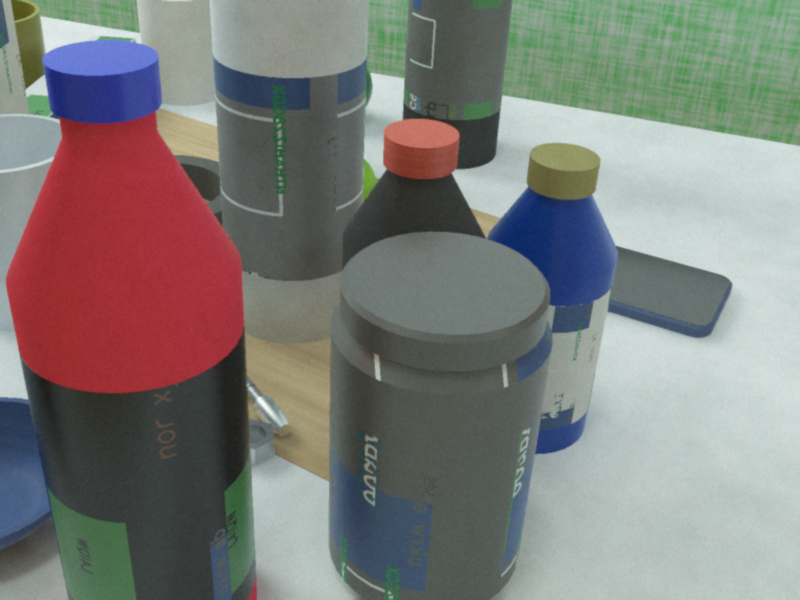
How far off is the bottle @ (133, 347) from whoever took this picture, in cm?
26.7cm
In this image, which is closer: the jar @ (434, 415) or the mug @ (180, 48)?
the jar
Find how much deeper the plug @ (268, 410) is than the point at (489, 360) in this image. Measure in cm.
15.0cm
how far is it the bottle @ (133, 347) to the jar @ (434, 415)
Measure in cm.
10.0cm
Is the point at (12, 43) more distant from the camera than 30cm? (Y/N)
Y
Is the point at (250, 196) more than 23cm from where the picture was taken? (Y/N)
Y
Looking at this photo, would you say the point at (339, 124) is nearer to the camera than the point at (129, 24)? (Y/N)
Y
